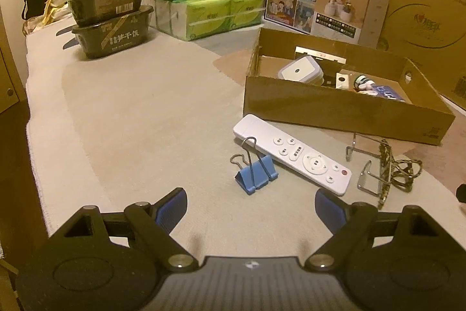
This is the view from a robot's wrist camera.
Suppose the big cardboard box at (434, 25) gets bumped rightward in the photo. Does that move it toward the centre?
no
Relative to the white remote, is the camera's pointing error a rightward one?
no
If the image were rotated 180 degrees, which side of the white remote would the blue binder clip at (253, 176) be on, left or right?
right
